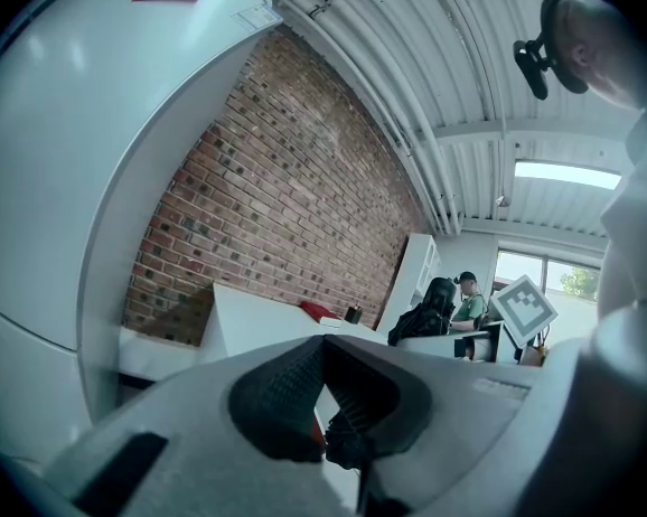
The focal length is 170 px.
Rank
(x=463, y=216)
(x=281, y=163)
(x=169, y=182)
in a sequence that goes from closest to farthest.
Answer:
(x=169, y=182), (x=281, y=163), (x=463, y=216)

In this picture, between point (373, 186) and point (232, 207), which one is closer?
point (232, 207)

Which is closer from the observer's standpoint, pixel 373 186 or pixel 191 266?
pixel 191 266

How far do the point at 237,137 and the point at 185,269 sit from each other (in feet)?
2.393

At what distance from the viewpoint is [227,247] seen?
2.638ft

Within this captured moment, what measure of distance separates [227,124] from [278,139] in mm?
297

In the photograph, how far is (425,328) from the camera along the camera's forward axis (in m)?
0.194

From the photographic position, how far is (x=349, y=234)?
1.371 metres

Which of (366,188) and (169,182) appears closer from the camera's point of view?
(169,182)

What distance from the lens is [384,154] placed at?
4.962ft

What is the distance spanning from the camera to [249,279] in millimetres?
905

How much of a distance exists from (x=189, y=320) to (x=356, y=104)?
202.1 centimetres

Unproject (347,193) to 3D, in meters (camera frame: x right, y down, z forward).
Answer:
(0.192, -0.518, 1.270)

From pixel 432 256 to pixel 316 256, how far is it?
1663mm

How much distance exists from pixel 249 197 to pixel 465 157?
7.990 ft

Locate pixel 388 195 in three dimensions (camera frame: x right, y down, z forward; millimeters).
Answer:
(698, -670, 1663)

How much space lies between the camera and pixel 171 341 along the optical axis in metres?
0.659

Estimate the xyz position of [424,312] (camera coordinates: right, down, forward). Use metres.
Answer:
(0.138, 0.074, 0.205)

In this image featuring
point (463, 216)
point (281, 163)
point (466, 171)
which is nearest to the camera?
point (281, 163)

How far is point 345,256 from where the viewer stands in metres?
1.381

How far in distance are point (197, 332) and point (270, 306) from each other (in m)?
0.441

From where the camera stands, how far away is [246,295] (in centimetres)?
86.5

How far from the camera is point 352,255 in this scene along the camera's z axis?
143.4 cm
